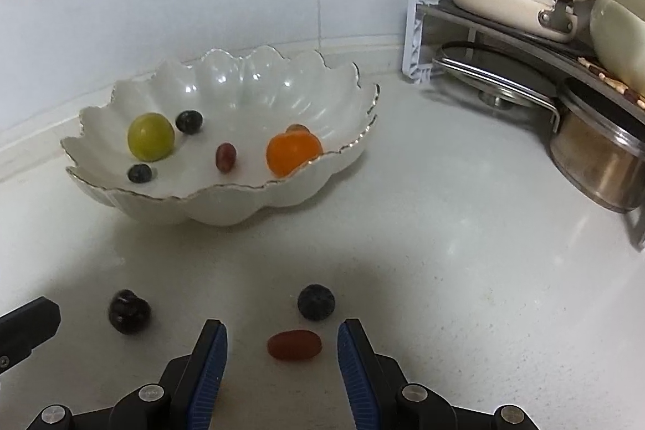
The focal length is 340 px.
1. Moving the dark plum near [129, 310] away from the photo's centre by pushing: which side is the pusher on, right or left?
Right.
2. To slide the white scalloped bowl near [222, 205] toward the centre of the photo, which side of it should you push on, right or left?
Left.
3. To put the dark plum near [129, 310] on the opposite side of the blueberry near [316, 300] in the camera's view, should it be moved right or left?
Right.
